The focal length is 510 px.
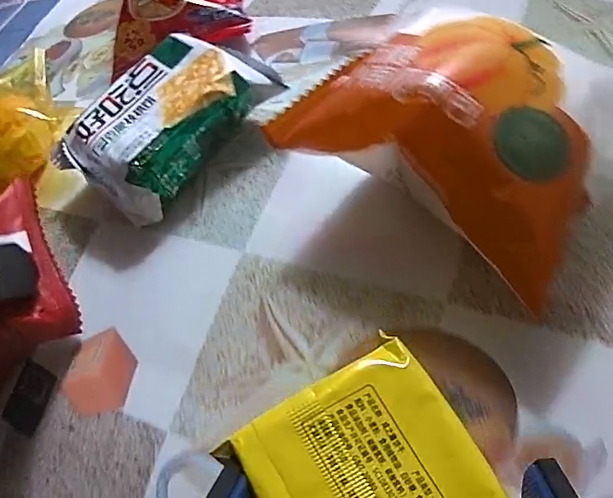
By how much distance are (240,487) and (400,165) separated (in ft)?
0.310

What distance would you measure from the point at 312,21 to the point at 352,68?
10.2 centimetres

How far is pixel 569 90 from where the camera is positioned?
0.390 ft

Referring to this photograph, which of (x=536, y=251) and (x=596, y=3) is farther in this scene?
(x=596, y=3)

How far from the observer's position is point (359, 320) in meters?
0.145

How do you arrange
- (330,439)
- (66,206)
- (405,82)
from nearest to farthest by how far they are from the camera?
1. (330,439)
2. (405,82)
3. (66,206)

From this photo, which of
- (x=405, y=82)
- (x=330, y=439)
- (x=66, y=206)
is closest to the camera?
(x=330, y=439)

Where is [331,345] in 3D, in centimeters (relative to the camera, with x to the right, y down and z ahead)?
(0.7, 2.8, 14.3)

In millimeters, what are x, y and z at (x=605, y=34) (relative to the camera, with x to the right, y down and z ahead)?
(130, -106, 189)

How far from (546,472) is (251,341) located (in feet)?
0.300

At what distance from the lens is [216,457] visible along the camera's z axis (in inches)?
5.10

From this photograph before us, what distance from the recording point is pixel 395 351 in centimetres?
11.3

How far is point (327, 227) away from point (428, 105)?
5.6 centimetres

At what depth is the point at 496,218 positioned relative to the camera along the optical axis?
118mm

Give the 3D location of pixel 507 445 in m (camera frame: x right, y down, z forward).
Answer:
(0.052, 0.051, 0.117)

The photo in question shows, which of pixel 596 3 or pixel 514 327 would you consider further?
pixel 596 3

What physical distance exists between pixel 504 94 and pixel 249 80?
0.300 feet

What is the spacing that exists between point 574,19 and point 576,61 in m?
0.103

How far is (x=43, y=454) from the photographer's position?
0.146 meters

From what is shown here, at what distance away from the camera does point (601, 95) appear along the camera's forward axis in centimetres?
12.2

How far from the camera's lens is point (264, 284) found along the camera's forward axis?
0.517 feet

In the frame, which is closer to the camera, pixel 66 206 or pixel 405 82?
pixel 405 82

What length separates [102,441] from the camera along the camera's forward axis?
14.3 centimetres
